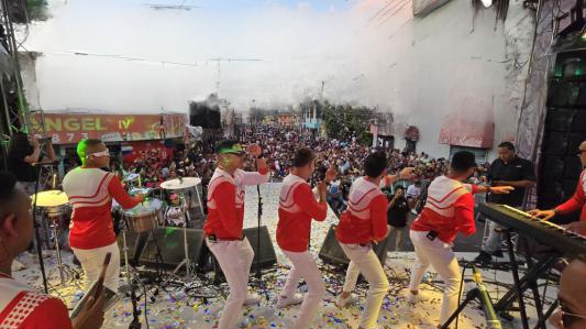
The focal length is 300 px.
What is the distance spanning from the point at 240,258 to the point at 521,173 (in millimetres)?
5215

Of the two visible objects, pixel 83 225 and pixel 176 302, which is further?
pixel 176 302

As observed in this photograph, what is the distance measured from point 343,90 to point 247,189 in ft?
27.3

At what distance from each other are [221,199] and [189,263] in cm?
231

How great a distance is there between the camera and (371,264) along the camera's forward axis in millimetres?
3427

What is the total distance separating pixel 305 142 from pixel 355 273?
65.5ft

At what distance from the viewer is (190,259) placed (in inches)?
192

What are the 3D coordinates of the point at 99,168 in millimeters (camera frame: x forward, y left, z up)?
(3279, 2167, -51)

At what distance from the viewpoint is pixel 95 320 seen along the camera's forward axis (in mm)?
1357

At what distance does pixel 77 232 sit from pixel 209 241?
144 centimetres

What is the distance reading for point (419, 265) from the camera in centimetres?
428

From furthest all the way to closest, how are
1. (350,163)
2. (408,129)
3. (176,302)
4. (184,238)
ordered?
(408,129) → (350,163) → (184,238) → (176,302)

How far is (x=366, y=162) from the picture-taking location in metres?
3.45

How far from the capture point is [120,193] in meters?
3.22

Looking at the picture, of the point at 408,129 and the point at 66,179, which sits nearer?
the point at 66,179

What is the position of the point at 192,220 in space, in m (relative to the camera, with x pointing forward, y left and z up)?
(8.96, 3.04, -1.70)

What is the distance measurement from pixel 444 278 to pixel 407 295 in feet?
3.77

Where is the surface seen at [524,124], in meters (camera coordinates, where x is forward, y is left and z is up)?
(6.48, -4.75, 0.80)

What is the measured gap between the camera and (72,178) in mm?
3090

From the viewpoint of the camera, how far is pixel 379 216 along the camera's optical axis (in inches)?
133

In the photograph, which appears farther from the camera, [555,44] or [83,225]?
[555,44]

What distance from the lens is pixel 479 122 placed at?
52.4ft

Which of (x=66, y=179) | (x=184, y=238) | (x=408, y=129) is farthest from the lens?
(x=408, y=129)
